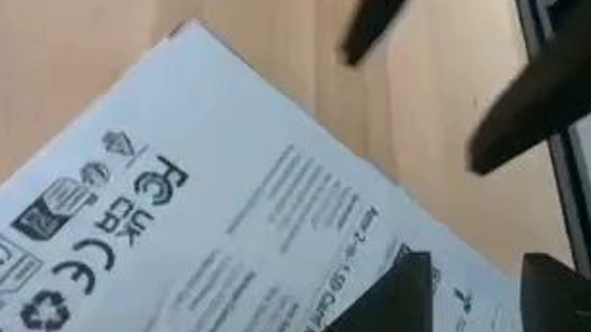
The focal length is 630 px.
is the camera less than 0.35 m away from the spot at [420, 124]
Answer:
yes
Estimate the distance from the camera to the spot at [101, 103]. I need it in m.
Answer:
roughly 0.136 m
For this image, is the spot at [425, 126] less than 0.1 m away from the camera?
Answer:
no
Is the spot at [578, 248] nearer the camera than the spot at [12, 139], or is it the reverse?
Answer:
the spot at [12, 139]
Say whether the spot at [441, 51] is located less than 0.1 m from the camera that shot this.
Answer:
no
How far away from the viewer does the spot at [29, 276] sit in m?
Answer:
roughly 0.109 m
